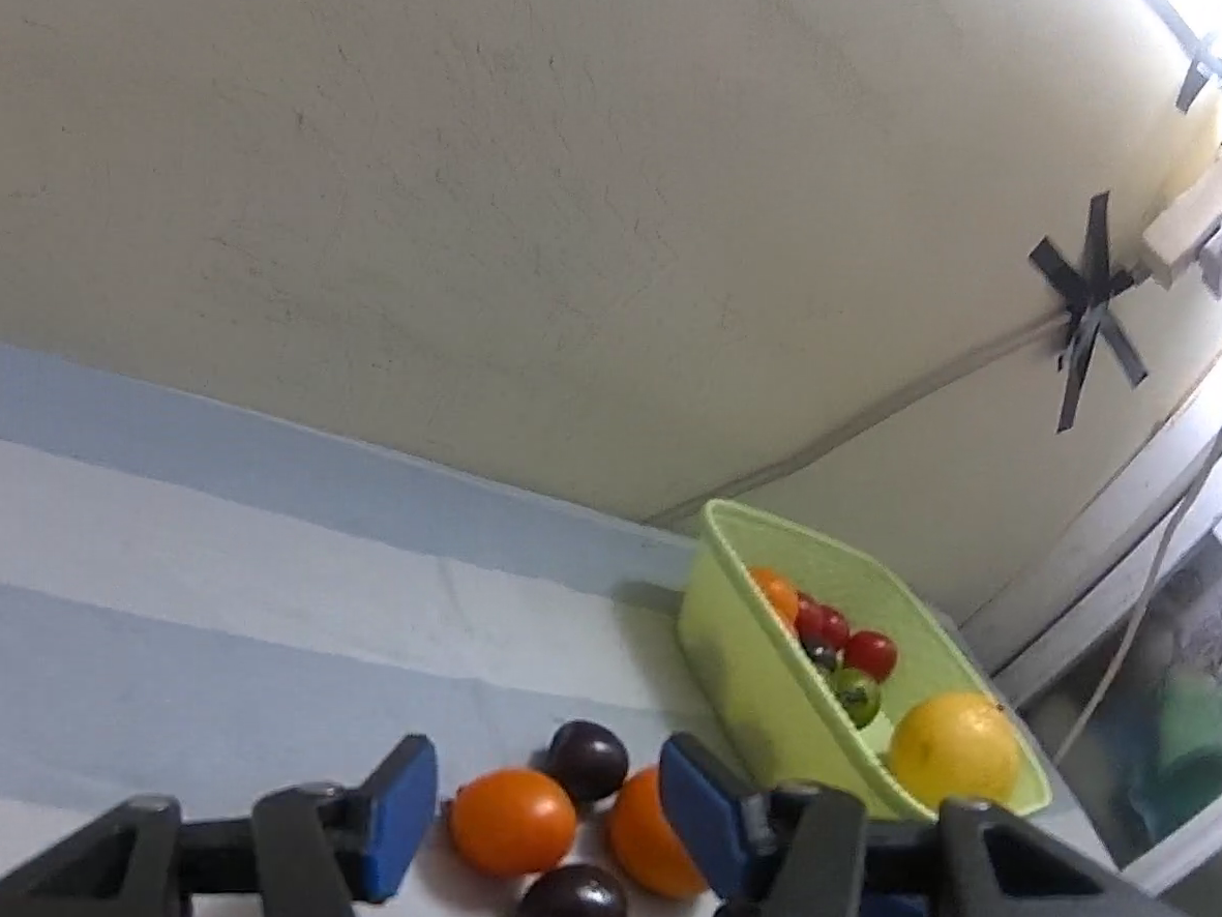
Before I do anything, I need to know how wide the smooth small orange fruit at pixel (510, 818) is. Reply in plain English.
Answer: The real-world width of the smooth small orange fruit at pixel (510, 818) is close to 3.0 centimeters.
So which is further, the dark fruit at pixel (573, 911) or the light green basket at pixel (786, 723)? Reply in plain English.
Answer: Depth comparison of the dark fruit at pixel (573, 911) and the light green basket at pixel (786, 723): the farther is the light green basket.
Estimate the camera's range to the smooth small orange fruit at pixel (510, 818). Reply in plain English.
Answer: Along the camera's viewing axis, the smooth small orange fruit at pixel (510, 818) is 16.8 centimeters out.
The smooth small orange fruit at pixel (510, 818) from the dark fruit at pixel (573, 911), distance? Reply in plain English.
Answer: The smooth small orange fruit at pixel (510, 818) and the dark fruit at pixel (573, 911) are 2.6 centimeters apart.
